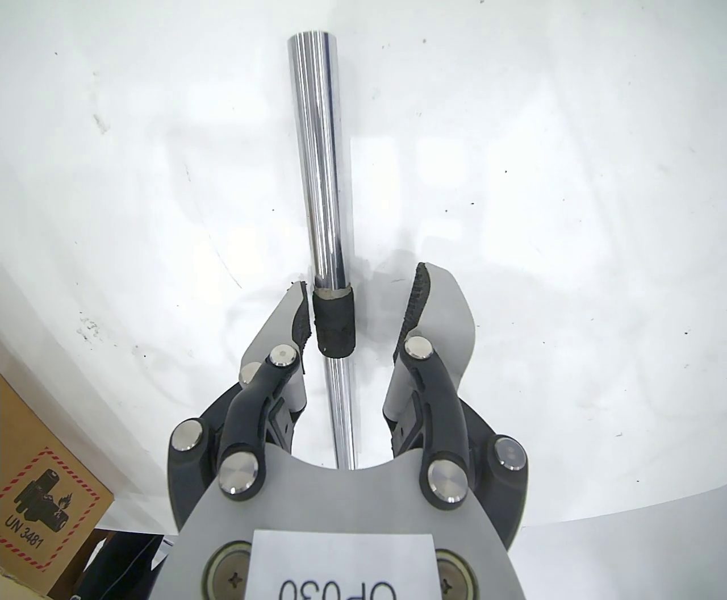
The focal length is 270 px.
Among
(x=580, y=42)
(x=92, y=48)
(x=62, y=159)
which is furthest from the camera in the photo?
(x=62, y=159)

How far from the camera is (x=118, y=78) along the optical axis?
9.3cm

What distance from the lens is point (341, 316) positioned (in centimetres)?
10.3

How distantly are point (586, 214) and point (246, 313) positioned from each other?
0.147 meters

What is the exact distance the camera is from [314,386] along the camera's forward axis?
15.5cm

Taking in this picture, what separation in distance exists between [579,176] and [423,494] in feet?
0.346

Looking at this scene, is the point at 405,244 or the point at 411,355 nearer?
the point at 411,355

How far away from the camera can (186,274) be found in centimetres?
13.0

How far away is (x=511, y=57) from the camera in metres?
0.074

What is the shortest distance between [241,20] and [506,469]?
147 mm

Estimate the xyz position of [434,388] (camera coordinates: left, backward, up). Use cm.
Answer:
(-2.3, -7.3, -2.7)

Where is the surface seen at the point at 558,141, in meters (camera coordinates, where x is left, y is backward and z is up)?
(-0.067, -0.082, 0.047)

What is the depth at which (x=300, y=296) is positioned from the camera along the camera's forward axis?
0.104m

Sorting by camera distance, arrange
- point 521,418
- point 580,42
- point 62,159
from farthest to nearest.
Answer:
point 521,418
point 62,159
point 580,42

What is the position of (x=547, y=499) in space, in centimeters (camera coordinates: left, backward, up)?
(-13.5, -16.9, -14.3)

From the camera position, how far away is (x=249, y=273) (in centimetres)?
12.4

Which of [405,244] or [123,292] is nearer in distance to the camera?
[405,244]

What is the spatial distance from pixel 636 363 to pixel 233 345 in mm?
198

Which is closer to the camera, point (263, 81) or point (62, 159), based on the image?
point (263, 81)

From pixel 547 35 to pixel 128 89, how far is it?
0.464 feet

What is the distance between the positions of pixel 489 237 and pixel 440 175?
0.097 ft

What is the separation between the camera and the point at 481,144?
0.282 feet

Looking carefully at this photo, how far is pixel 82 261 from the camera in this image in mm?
137
